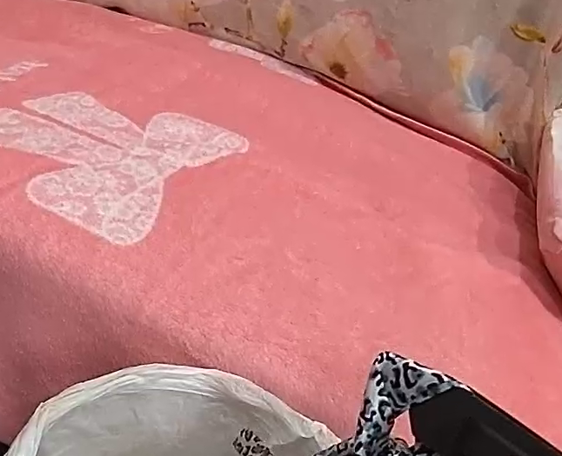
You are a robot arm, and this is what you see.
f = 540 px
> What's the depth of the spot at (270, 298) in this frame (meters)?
0.398 meters.
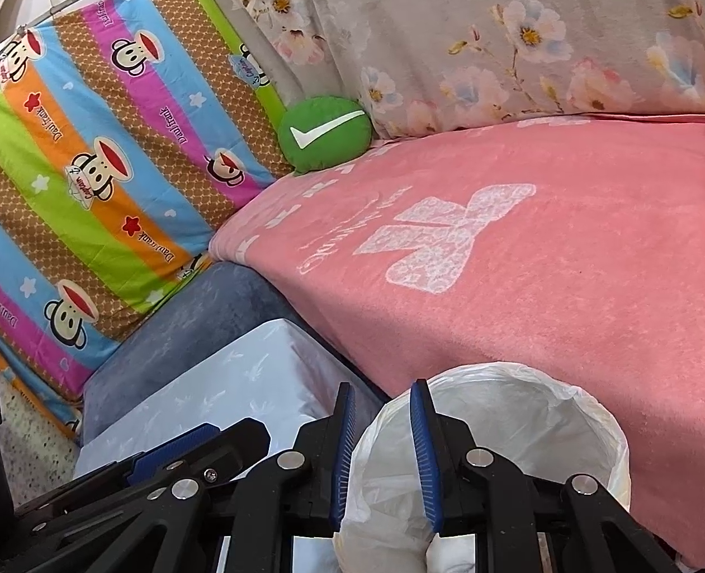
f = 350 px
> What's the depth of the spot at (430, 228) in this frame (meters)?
0.514 meters.
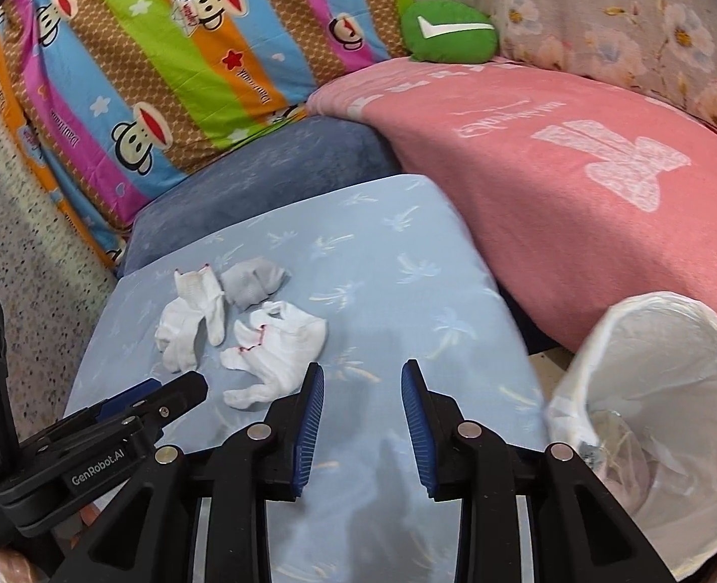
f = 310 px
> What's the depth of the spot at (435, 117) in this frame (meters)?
0.479 meters.
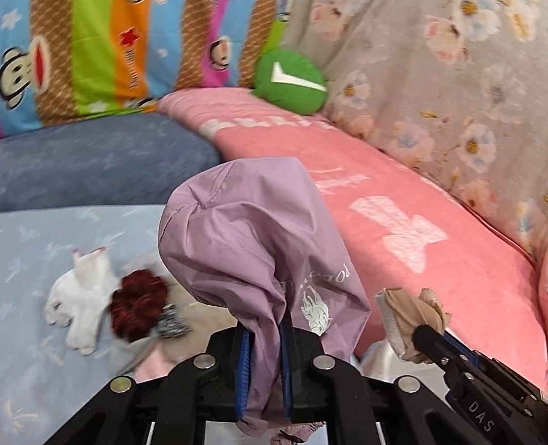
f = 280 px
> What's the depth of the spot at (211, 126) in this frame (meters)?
0.788 meters.
